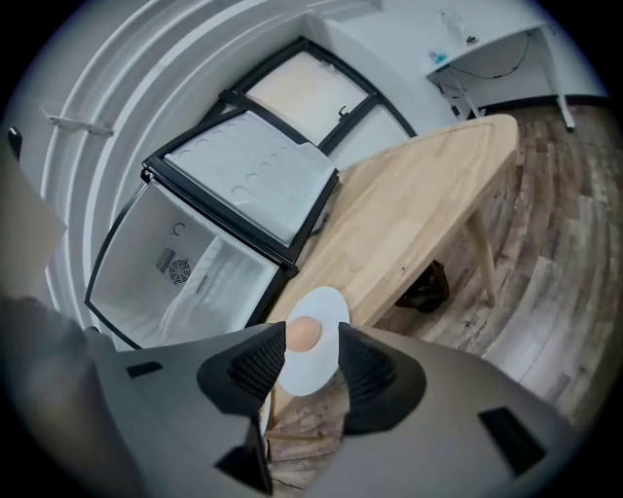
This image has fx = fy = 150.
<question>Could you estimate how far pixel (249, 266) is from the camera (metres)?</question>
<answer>0.530 m.</answer>
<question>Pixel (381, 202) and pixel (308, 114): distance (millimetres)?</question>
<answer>1129 mm.</answer>
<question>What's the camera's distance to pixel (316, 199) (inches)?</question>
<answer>15.1 in.</answer>
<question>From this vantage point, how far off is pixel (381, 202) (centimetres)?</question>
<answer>24.8 cm.</answer>
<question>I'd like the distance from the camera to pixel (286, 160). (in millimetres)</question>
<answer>418 mm.</answer>
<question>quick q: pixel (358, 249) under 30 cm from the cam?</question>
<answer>Yes.</answer>
